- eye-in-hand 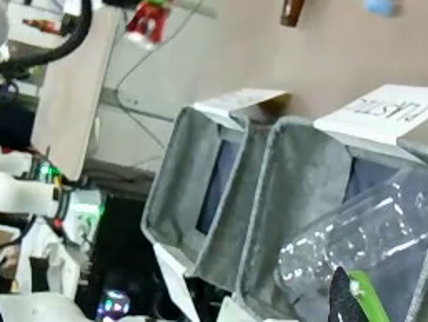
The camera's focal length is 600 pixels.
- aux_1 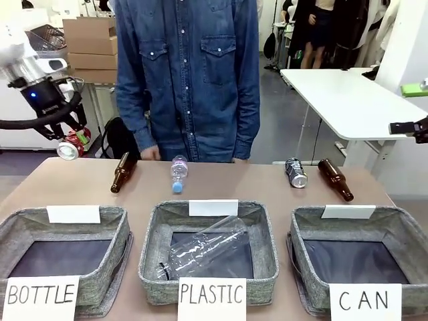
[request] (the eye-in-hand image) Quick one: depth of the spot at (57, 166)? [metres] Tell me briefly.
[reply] Approximately 2.146 meters.
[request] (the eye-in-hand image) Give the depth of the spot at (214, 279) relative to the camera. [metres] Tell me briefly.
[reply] Around 0.701 meters.
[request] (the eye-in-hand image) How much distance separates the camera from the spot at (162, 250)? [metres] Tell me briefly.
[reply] Looks like 0.828 meters.
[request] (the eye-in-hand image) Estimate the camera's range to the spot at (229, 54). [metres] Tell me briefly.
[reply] 0.986 meters or so.
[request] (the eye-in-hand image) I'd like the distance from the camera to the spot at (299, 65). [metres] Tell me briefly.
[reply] 0.791 meters.
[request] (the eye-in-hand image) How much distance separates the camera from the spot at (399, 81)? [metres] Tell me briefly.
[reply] That's 0.608 meters.
